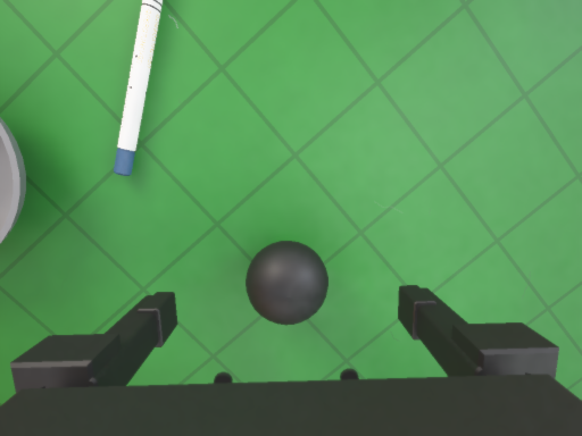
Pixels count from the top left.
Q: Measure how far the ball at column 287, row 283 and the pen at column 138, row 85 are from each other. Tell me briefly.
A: Close to 4.8 inches.
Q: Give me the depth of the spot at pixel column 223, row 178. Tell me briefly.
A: 6.6 inches or so.
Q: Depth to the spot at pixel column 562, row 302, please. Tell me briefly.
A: About 7.5 inches from the camera.
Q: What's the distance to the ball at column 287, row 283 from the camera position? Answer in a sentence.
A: The ball at column 287, row 283 sits about 5.4 inches away.
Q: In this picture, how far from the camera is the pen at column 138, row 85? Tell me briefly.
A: Somewhere near 5.9 inches.
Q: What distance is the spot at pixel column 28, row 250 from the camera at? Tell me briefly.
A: Maybe 6.7 inches.
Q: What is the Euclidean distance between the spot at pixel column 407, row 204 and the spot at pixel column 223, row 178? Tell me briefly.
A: 4.2 inches
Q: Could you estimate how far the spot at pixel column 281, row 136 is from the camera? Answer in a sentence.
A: I'd say 6.5 inches.
